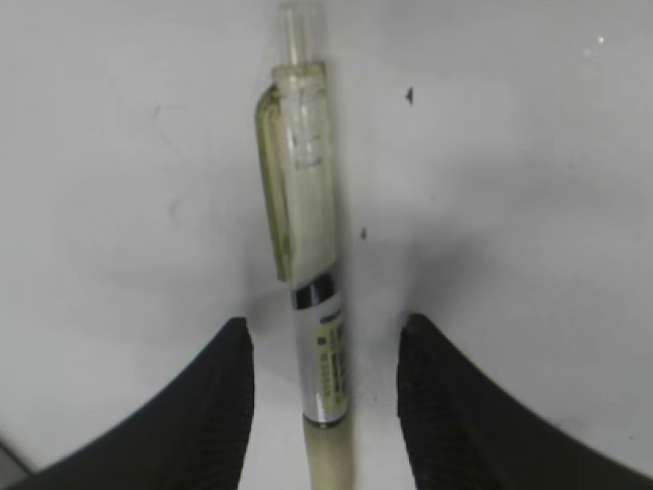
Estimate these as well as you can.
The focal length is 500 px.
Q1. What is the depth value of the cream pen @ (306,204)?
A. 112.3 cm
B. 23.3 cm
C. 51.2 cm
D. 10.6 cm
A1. D.

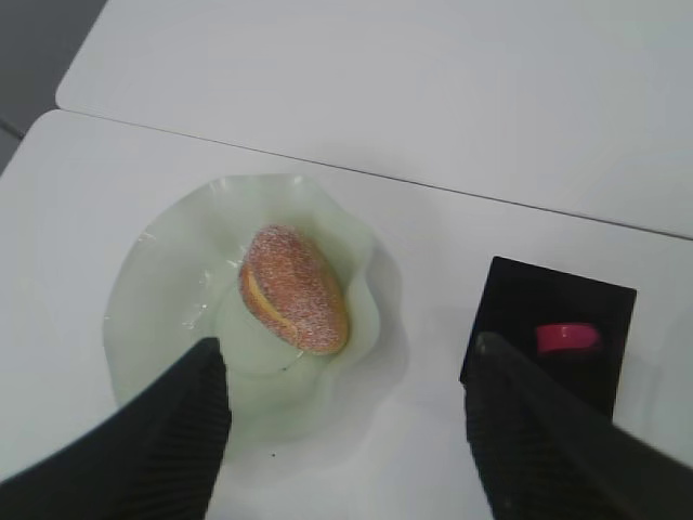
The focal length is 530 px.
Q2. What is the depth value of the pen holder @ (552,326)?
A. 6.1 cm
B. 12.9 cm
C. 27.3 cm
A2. C.

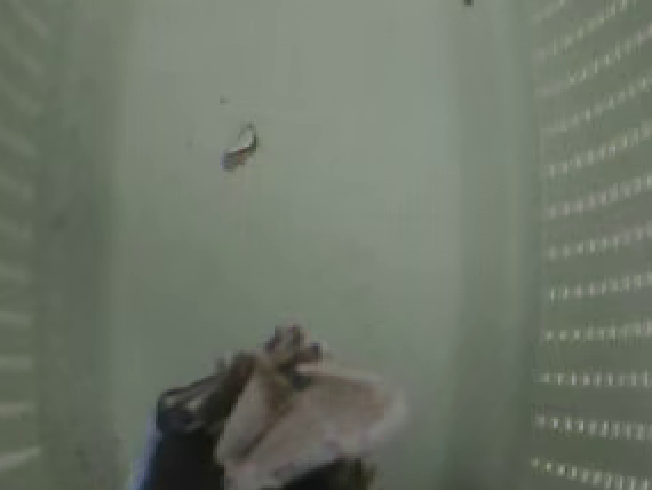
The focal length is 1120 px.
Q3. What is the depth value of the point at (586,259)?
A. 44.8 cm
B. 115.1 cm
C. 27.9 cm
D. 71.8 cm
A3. C.

